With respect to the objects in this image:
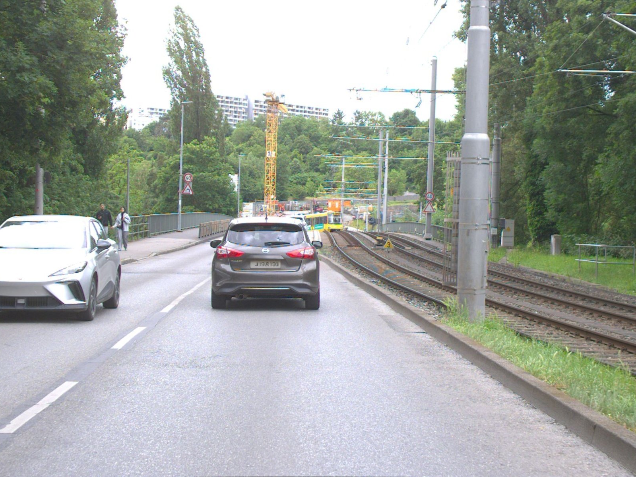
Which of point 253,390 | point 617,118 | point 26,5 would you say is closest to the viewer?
point 253,390

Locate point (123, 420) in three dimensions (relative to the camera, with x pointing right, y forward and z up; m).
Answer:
(-1.43, 10.00, -1.33)

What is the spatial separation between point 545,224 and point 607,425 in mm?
56363

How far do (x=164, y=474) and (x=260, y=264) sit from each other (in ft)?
43.1

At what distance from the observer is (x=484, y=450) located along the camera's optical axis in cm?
894

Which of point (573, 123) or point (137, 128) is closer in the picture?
point (573, 123)

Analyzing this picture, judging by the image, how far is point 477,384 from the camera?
40.7ft

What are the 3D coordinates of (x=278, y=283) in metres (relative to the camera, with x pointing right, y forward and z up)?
(-0.61, 21.00, -0.69)

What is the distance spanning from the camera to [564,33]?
172 feet

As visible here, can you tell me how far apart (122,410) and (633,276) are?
31.2 m

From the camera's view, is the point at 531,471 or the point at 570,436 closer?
the point at 531,471

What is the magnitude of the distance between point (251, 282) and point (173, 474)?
12980 mm

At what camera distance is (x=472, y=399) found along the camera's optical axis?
37.8ft

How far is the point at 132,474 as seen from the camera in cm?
799

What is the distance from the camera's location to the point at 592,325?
2596 cm

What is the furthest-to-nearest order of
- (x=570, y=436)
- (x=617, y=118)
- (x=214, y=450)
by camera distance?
1. (x=617, y=118)
2. (x=570, y=436)
3. (x=214, y=450)

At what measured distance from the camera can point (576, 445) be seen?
927 centimetres

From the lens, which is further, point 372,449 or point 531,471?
point 372,449

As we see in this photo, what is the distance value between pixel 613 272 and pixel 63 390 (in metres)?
31.4

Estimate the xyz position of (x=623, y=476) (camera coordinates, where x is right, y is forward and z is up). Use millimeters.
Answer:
(1820, 8150, -1404)

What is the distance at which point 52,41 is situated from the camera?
31353 millimetres

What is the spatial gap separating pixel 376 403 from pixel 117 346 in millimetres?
5054

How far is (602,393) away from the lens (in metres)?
11.0
